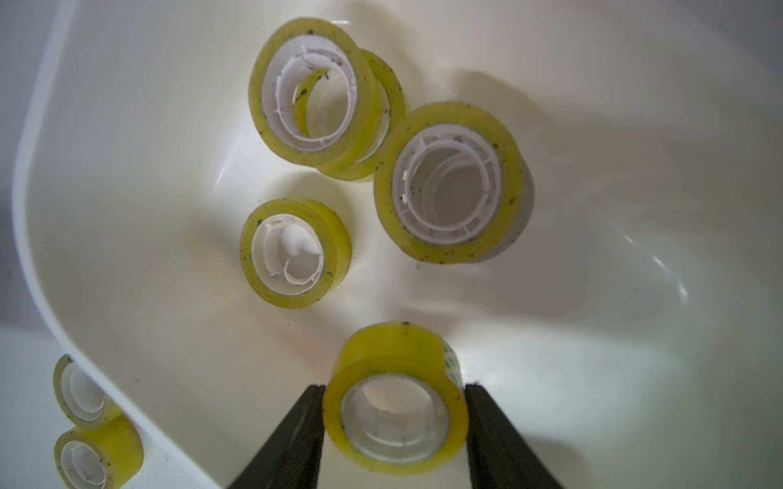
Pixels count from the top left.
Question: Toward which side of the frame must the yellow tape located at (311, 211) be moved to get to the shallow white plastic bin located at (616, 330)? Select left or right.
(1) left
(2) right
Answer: 2

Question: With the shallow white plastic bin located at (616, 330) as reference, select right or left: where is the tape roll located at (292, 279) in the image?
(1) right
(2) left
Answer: 2

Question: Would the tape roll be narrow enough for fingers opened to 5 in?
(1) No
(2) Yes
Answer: 2

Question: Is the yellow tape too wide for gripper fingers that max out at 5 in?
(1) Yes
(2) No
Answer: 2

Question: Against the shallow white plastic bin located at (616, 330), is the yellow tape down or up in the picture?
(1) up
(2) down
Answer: 1

